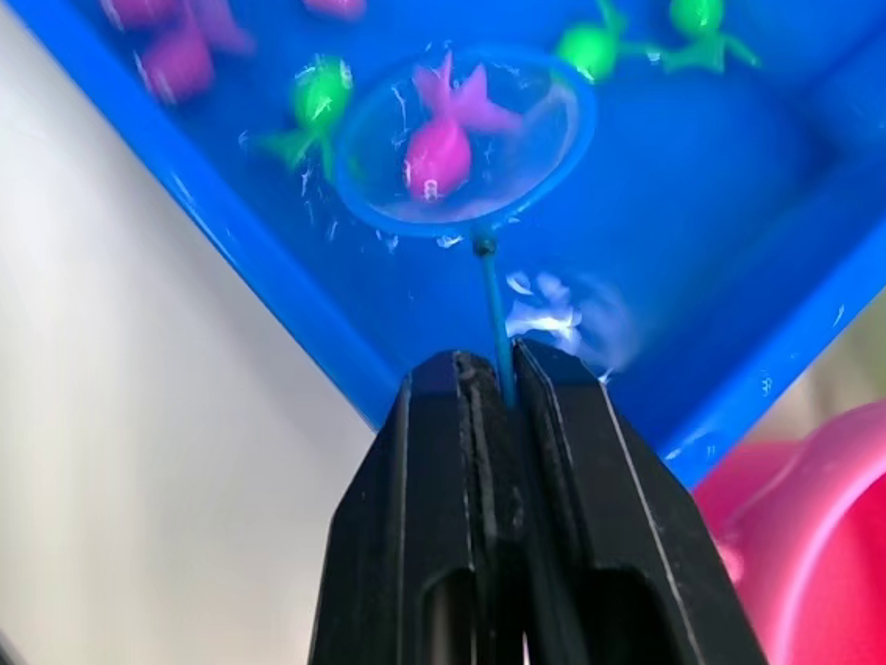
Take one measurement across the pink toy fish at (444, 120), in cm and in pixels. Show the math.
Real size ≈ 3.6 cm
Edge pixels: (404, 162), (486, 78)
Size in pixels = √((486 - 404)² + (162 - 78)²) = 117 px
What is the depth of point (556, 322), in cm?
19.4
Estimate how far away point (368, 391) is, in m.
0.116
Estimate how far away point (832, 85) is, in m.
0.204
